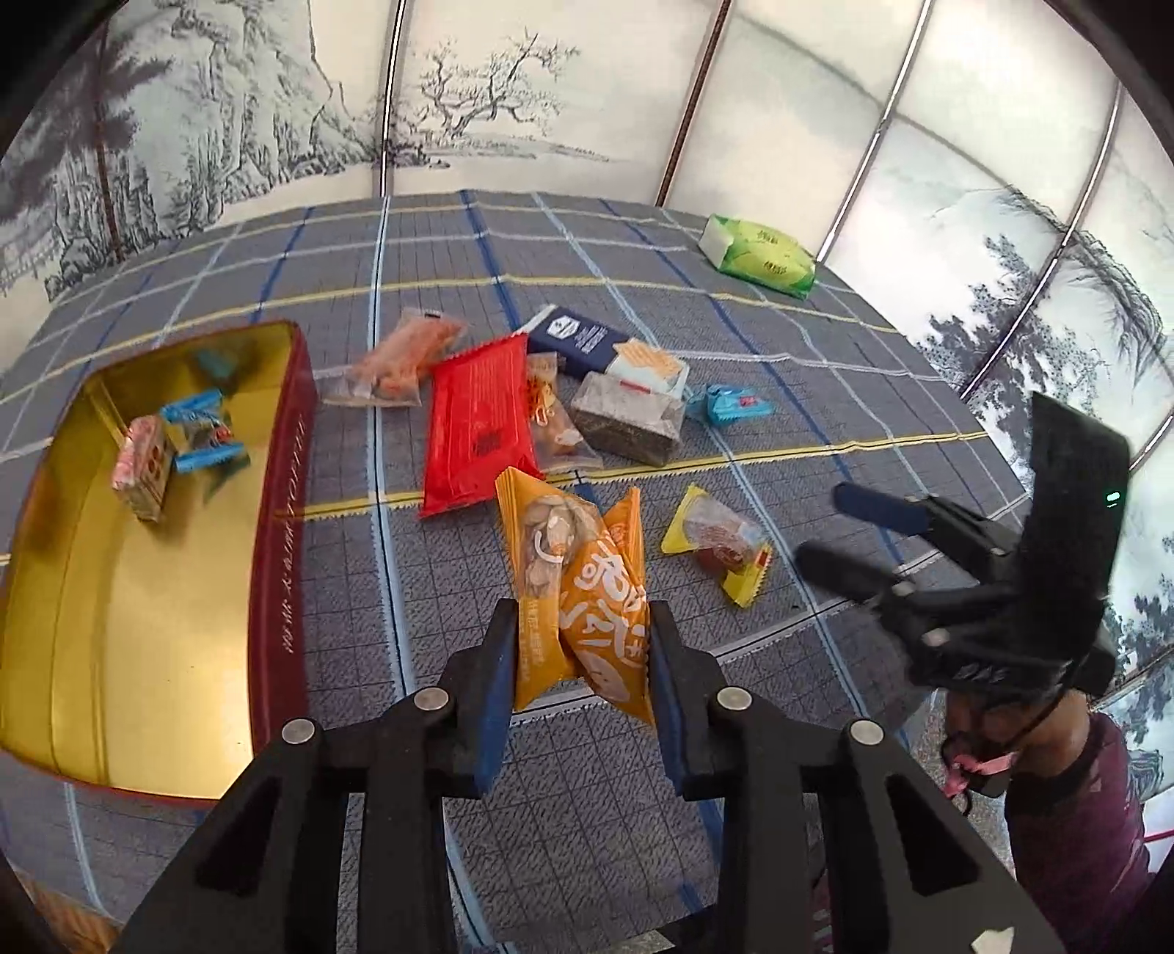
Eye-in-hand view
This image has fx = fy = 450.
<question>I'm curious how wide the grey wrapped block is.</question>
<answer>Looks like 0.040 meters.</answer>
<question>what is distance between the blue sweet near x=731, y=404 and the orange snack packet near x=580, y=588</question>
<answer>Just about 0.198 meters.</answer>
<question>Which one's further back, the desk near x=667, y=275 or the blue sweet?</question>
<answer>It's the desk.</answer>
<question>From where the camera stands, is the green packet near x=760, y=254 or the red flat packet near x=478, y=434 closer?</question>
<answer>Pretty sure it's the red flat packet.</answer>
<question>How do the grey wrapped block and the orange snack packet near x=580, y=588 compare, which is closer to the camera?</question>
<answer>Going with the orange snack packet.</answer>
